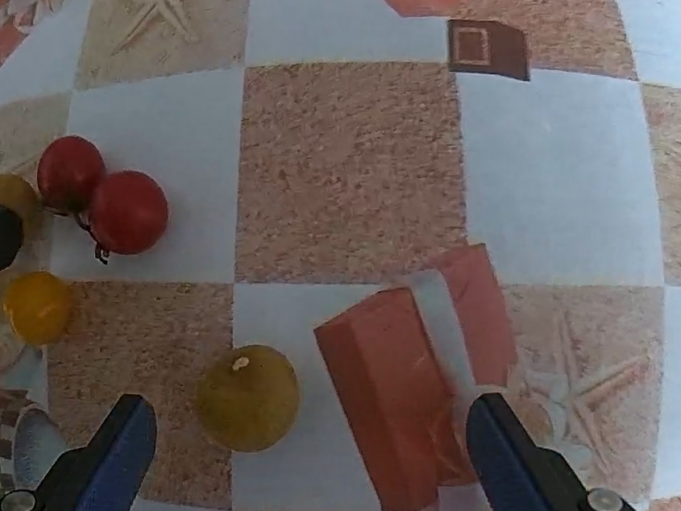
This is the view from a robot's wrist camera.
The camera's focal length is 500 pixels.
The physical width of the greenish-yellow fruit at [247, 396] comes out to 1.1 inches.
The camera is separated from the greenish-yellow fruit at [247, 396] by 4.4 inches.
